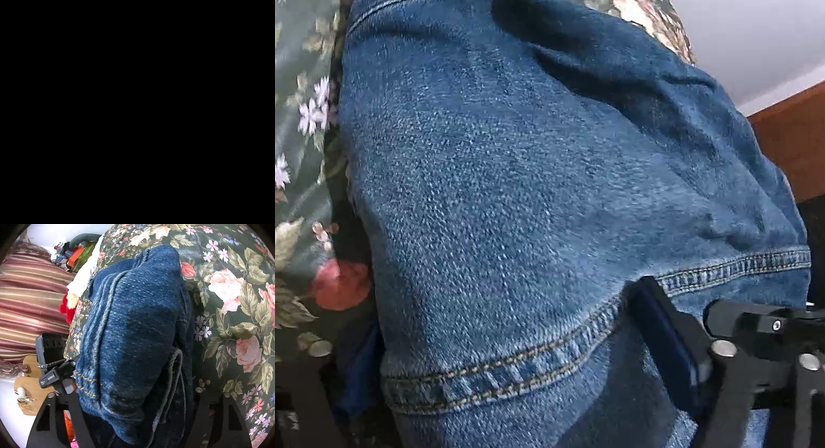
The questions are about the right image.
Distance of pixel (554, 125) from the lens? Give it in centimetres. 11.8
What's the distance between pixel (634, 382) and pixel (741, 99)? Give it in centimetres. 237.3
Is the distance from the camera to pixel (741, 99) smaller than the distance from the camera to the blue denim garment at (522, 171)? No
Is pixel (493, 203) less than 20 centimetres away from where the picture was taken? Yes
